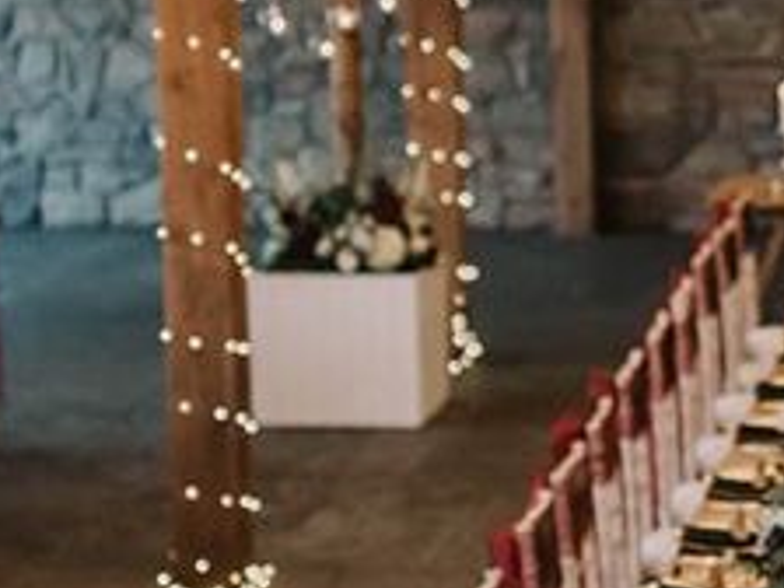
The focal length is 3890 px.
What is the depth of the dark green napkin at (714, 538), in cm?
858.6
